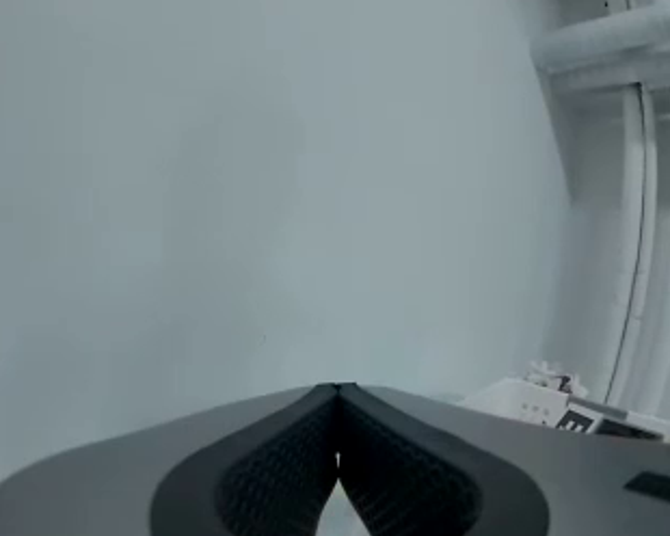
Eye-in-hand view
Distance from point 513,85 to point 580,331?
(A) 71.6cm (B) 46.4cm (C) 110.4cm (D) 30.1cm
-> (C) 110.4cm
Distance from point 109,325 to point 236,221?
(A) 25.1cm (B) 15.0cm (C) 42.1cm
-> (A) 25.1cm
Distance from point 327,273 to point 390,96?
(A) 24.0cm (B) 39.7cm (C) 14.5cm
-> (B) 39.7cm
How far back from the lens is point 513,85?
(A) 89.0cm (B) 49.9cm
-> (A) 89.0cm
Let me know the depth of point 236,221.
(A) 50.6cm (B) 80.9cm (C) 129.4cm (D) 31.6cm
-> (A) 50.6cm
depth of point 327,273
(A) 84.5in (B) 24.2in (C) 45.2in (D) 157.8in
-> (B) 24.2in
